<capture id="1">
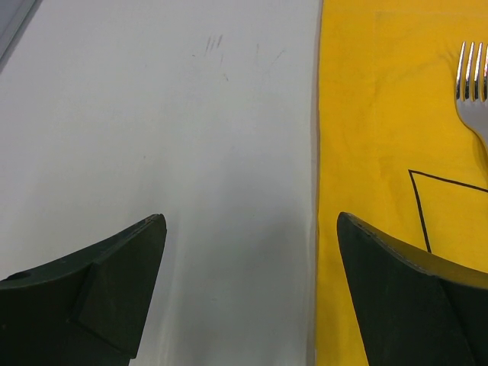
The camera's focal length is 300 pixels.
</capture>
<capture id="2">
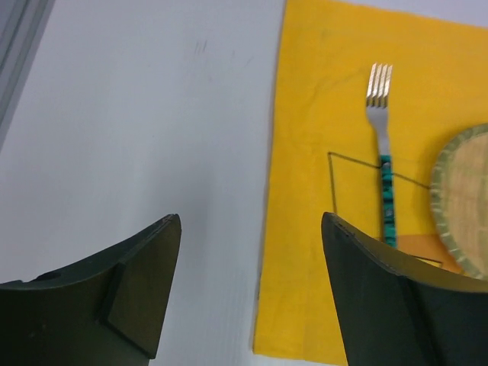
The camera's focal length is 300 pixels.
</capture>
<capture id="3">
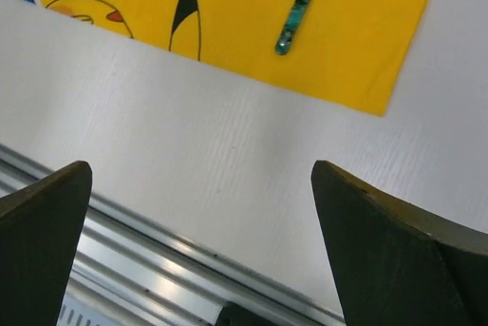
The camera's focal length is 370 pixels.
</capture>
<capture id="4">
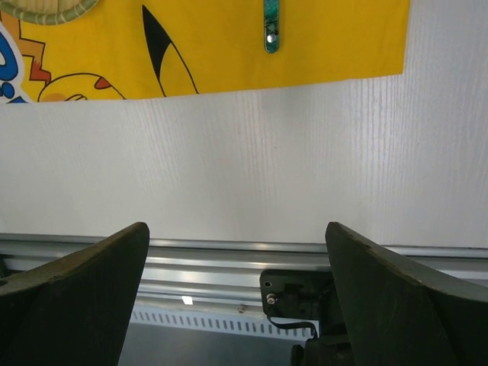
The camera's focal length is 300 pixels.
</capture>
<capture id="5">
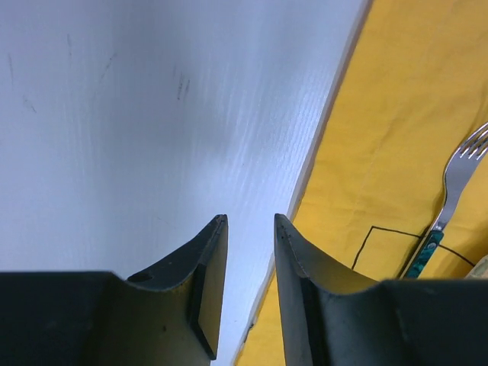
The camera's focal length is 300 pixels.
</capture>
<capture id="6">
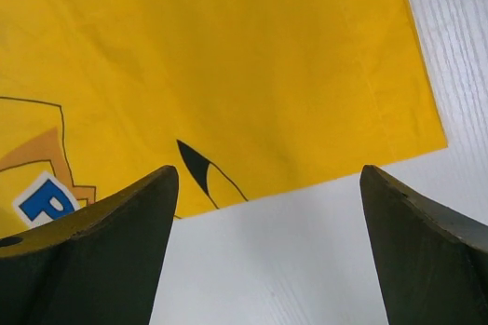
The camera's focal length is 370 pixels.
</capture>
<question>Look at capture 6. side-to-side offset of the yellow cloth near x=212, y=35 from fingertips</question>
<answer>left: 4.8 centimetres</answer>
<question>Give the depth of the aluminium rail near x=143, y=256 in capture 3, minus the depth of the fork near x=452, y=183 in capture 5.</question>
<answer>17.5 centimetres</answer>
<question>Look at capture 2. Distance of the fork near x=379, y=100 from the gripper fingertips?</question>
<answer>24.6 centimetres</answer>
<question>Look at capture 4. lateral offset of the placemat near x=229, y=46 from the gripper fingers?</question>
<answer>left: 0.9 centimetres</answer>
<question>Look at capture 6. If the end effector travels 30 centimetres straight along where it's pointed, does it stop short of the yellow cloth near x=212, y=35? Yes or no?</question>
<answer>no</answer>
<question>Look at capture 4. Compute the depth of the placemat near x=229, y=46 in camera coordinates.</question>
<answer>26.2 centimetres</answer>
